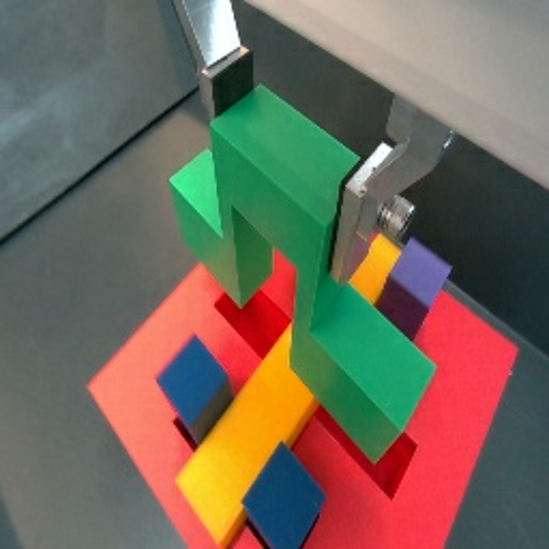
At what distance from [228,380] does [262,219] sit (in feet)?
0.272

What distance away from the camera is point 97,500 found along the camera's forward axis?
26.2cm

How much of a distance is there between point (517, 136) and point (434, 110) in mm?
16

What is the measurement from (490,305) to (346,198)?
287mm

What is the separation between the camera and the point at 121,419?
0.769 ft

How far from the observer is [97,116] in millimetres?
422

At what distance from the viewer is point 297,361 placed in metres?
0.192

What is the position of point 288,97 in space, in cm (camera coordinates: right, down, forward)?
(2.4, -15.8, 39.7)

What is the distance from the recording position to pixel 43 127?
1.290ft

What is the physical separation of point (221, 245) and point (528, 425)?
28.2 centimetres

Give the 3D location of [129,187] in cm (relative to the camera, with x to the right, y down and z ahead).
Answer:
(-17.0, -8.0, 40.9)

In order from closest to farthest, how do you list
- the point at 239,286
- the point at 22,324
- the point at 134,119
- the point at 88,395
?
1. the point at 239,286
2. the point at 88,395
3. the point at 22,324
4. the point at 134,119

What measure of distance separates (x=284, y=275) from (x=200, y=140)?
0.757 feet

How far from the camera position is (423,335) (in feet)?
0.842

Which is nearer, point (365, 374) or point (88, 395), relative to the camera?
point (365, 374)

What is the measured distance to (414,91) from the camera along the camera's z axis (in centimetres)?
7.1

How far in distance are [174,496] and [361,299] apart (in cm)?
15.1

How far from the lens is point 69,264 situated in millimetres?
362

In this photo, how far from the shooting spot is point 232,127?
0.468 feet

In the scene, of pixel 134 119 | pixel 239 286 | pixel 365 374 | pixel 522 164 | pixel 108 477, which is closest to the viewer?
pixel 522 164

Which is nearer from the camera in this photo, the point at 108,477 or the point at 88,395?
the point at 108,477

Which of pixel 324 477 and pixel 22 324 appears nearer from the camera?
pixel 324 477

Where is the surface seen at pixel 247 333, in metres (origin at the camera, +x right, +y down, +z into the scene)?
(-0.020, 0.042, 0.317)
